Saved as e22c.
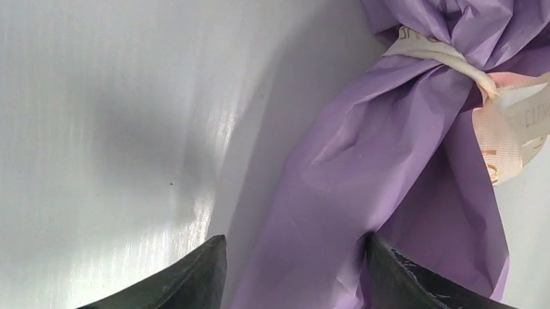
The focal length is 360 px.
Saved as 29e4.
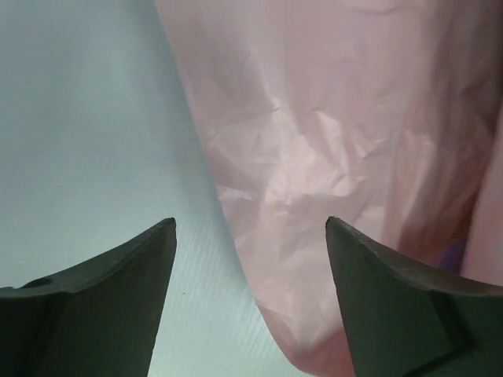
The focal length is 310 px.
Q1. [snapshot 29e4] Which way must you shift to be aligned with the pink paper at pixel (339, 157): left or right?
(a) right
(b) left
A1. (a) right

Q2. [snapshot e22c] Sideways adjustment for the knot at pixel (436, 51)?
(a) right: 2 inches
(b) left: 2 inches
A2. (a) right: 2 inches

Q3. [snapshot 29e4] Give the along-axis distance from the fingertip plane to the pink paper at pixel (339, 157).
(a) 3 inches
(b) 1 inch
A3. (a) 3 inches

